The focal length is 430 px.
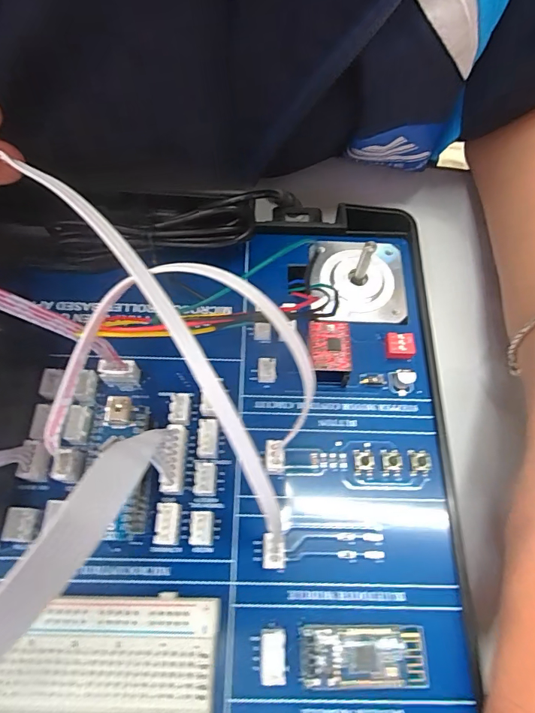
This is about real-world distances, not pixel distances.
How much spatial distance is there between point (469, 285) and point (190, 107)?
0.556 feet

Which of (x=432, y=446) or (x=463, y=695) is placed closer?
(x=463, y=695)

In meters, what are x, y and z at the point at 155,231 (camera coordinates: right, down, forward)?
(-0.047, -0.052, 0.180)

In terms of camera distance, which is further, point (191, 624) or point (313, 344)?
point (313, 344)

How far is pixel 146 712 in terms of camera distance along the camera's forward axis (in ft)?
0.40

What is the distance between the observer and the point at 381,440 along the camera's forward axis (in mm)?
164

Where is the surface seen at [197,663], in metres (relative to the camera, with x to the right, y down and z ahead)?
(-0.020, 0.089, 0.125)

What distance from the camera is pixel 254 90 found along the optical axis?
179 millimetres

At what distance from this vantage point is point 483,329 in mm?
228

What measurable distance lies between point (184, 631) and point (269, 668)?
2.8 centimetres

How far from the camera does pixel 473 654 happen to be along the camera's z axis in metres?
0.14

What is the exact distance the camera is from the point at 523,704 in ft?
0.37

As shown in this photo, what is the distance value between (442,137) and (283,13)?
0.365 feet

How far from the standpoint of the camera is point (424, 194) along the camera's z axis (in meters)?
0.26

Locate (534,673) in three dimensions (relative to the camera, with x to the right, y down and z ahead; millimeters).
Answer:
(71, 85, 115)

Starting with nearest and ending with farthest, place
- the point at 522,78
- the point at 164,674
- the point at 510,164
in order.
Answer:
the point at 164,674 < the point at 522,78 < the point at 510,164

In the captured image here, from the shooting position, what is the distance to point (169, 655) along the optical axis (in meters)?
0.13

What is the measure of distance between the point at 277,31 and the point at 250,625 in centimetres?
20.5

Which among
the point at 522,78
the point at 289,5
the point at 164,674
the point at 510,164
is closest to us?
the point at 164,674

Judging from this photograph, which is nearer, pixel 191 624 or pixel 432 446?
pixel 191 624

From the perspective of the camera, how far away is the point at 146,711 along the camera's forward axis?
0.12 metres
